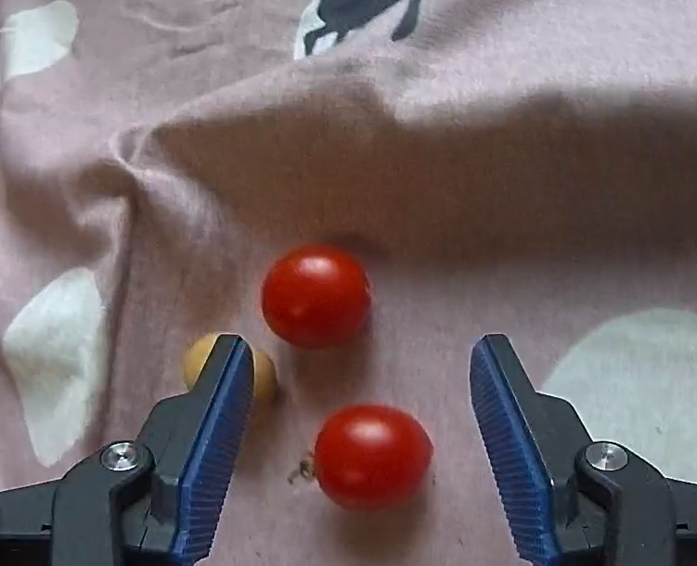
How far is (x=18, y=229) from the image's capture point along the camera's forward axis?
0.22 m

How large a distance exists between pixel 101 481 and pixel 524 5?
162mm

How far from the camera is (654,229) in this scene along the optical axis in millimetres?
135

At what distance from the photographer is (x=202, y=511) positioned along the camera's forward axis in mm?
79

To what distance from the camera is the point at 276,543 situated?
0.16 m

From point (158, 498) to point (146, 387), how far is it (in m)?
0.10

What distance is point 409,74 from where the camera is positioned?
5.75 inches

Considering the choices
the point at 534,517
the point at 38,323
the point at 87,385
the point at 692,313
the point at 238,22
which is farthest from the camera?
the point at 238,22

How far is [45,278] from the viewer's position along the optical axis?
7.46 inches

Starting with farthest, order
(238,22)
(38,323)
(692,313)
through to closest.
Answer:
(238,22) → (38,323) → (692,313)

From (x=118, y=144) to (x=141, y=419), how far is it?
0.288ft

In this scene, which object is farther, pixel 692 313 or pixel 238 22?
pixel 238 22

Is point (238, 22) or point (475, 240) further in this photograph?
point (238, 22)

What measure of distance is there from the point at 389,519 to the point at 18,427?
139 millimetres

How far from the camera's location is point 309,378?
0.17 metres

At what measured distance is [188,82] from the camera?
8.40 inches

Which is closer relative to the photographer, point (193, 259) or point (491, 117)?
point (491, 117)

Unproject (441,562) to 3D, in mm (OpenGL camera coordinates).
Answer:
(24, -77, -142)

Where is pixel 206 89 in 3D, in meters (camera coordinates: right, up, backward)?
(-0.056, 0.074, -0.209)

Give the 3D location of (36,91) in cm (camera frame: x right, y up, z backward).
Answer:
(-15.0, 8.6, -23.2)

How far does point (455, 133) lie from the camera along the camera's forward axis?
14.0cm

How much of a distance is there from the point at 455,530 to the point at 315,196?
4.04 inches
